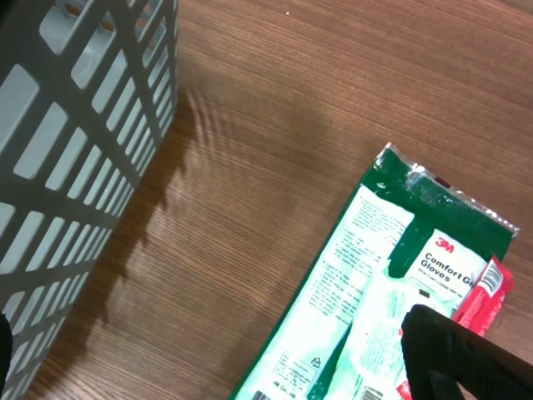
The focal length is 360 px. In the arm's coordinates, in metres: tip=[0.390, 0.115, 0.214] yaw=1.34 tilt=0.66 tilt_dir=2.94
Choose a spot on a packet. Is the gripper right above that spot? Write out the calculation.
Packet: at (405, 209)
Where the gripper would land: (220, 290)
Error right in the image ≈ 0.165 m
Error up in the image ≈ 0.073 m
Image right, in the arm's axes = (cos(yaw), sin(yaw)) = (cos(1.34), sin(1.34)) = (0.229, 0.973)
Image up, in the arm's axes = (-sin(yaw), cos(yaw)) = (-0.973, 0.229)
Move = error right × image right + error up × image up = 0.165 × (0.229, 0.973) + 0.073 × (-0.973, 0.229) = (-0.033, 0.177) m
New position = tip + move = (0.390, 0.115) + (-0.033, 0.177) = (0.357, 0.292) m
Distance to move = √((-0.033)² + 0.177²) = 0.180 m
Lined up (within 0.02 m)? 0.180 ≥ 0.02, so no
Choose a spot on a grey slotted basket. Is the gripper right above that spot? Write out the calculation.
Grey slotted basket: at (3, 161)
Where the gripper would land: (220, 290)
Error right in the image ≈ -0.069 m
Error up in the image ≈ 0.049 m
Image right, in the arm's axes = (cos(yaw), sin(yaw)) = (cos(1.34), sin(1.34)) = (0.229, 0.973)
Image up, in the arm's axes = (-sin(yaw), cos(yaw)) = (-0.973, 0.229)
Move = error right × image right + error up × image up = -0.069 × (0.229, 0.973) + 0.049 × (-0.973, 0.229) = (-0.063, -0.056) m
New position = tip + move = (0.390, 0.115) + (-0.063, -0.056) = (0.327, 0.059) m
Distance to move = √((-0.063)² + (-0.056)²) = 0.084 m
Lined up (within 0.02 m)? 0.084 ≥ 0.02, so no
